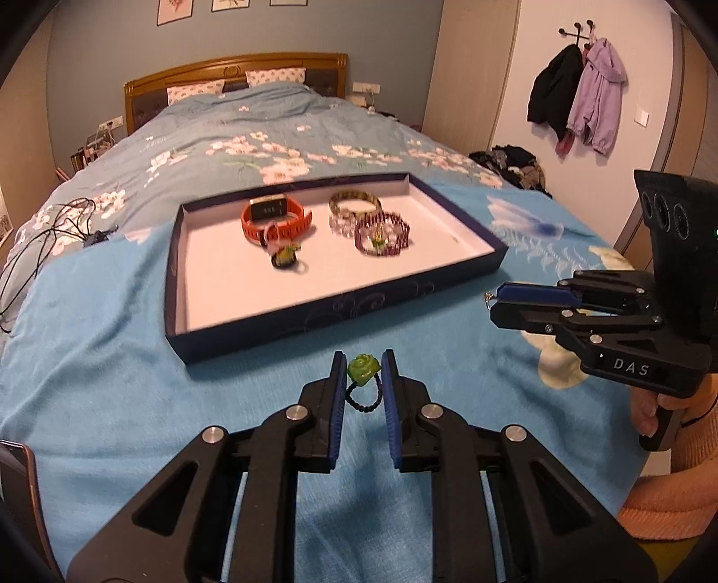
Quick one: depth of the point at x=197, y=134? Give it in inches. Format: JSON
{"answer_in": 27.1}
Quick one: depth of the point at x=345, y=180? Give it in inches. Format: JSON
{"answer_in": 12.8}
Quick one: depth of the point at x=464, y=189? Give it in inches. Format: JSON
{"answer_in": 16.2}
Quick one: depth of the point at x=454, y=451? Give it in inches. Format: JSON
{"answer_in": 2.4}
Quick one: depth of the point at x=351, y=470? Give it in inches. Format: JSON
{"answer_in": 4.9}
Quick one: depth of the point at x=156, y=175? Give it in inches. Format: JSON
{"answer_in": 19.3}
